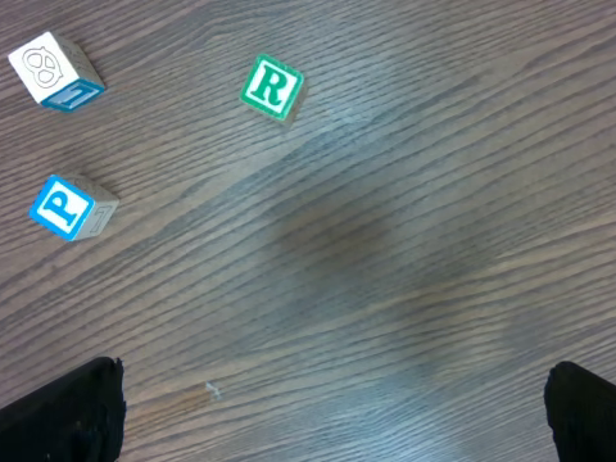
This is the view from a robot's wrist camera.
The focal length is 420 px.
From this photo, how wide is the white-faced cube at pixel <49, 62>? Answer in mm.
37 millimetres.
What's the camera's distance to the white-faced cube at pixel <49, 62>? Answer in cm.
23.2 centimetres.
